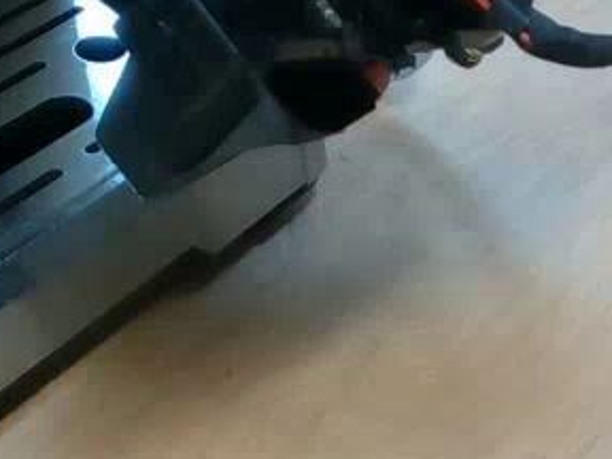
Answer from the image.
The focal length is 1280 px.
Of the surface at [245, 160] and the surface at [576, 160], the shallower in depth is the surface at [245, 160].
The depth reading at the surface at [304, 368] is 439 mm.
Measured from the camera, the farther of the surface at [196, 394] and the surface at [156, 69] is the surface at [196, 394].
